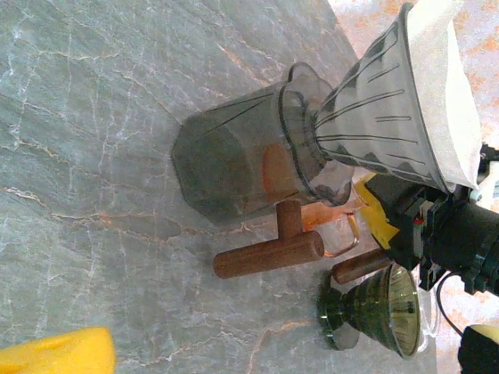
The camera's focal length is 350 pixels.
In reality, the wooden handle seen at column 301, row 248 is 17 mm wide.
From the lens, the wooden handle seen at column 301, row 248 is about 206 mm away.
